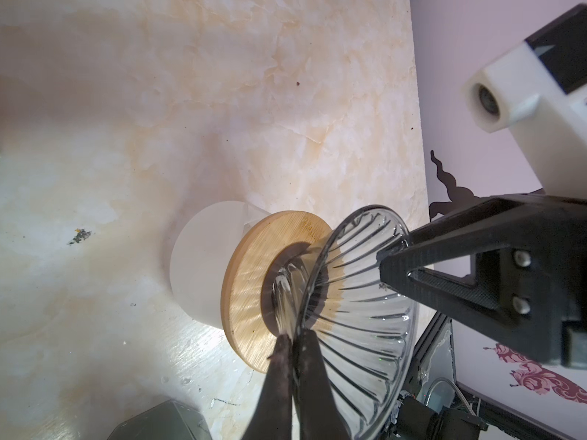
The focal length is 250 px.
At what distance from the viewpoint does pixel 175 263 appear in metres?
0.208

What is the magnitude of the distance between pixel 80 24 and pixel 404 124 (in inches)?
18.38

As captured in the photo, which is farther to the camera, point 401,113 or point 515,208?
point 401,113

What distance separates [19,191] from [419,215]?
1.884ft

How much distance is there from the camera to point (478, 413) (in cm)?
68.0

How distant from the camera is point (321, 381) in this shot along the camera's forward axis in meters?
0.070

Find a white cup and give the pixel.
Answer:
(199, 262)

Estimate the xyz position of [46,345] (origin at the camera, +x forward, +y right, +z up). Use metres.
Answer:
(0.160, -0.158, -0.075)

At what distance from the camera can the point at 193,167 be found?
0.212 metres

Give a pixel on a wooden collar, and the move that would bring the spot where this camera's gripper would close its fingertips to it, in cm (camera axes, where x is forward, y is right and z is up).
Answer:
(248, 281), offset (4.6, -2.5, 1.4)

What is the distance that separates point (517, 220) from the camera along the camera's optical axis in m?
0.111

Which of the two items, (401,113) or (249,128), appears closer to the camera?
(249,128)

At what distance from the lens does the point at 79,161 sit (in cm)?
16.3

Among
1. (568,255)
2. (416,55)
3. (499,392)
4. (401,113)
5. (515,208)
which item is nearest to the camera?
(568,255)

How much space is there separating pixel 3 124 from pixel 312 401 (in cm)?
21.2

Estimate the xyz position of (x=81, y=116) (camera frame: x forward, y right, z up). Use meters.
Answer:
(0.162, -0.143, 0.065)

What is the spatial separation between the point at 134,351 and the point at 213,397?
3.52 inches

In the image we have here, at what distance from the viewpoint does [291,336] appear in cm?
9.2

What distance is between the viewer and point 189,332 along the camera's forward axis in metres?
0.220
